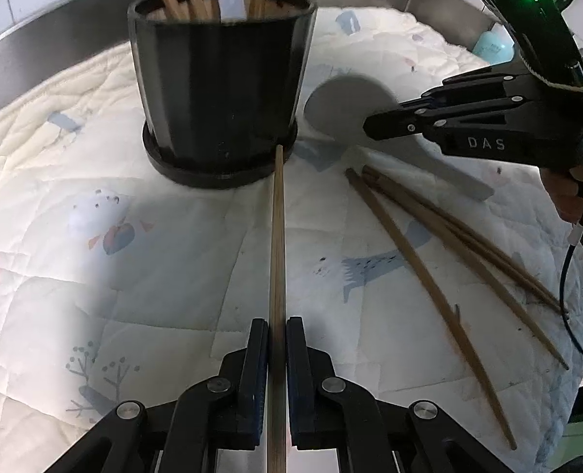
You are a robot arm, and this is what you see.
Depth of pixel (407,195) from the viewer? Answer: Around 20.5cm.
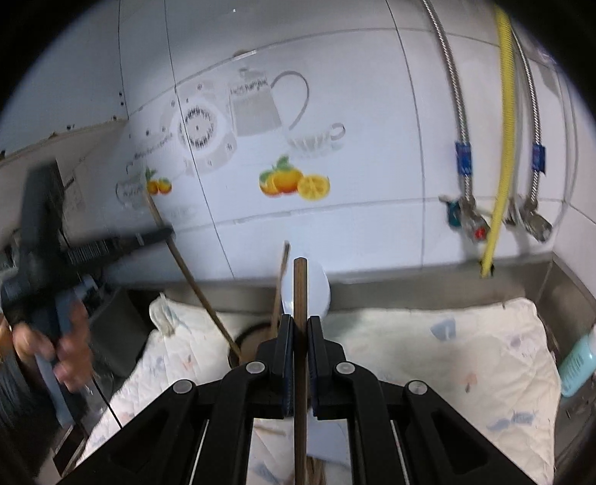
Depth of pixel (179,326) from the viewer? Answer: Around 46.5cm.
